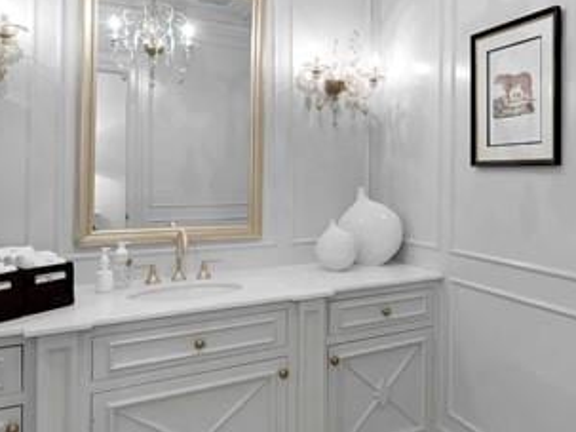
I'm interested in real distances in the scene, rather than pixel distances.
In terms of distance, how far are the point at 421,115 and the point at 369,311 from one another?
40.2 inches

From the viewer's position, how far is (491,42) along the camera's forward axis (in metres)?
2.16

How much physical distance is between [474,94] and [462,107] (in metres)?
0.11

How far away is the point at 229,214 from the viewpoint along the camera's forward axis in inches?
109

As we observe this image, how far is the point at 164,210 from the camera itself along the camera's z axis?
8.76 ft

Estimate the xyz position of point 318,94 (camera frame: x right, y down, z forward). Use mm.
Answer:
(176, -651, 2868)

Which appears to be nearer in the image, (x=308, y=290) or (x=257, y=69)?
(x=308, y=290)

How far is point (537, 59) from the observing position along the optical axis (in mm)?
1914

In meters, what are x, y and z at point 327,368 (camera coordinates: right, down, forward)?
(0.19, 0.64, 2.34)

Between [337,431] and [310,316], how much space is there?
0.55 m

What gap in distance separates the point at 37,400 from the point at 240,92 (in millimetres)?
1552

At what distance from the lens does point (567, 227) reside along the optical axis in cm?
182

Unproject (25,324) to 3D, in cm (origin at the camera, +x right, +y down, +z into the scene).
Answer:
(-81, 34, 192)

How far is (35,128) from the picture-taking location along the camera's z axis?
241 cm

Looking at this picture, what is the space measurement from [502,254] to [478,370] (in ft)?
1.83

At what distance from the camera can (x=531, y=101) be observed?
195cm

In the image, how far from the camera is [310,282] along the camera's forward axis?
2442 millimetres

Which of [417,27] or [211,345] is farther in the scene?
[417,27]

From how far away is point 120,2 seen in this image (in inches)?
99.4

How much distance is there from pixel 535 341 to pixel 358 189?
1318 millimetres

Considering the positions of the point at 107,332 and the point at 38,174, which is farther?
the point at 38,174
